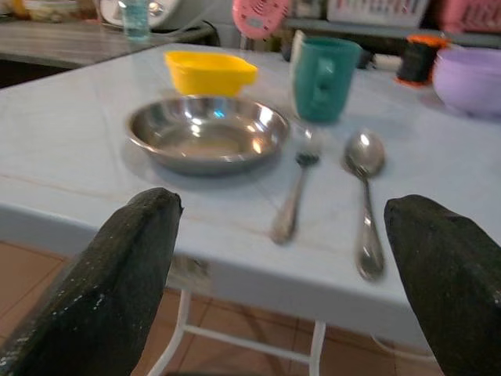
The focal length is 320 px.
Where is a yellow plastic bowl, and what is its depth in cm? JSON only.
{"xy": [202, 74], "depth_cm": 39.3}
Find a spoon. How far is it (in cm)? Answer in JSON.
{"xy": [364, 152], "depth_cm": 30.8}
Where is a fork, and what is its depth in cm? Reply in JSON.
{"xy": [284, 225], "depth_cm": 23.1}
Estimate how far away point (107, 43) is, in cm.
83.2
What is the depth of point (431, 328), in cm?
7.5
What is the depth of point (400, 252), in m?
0.091
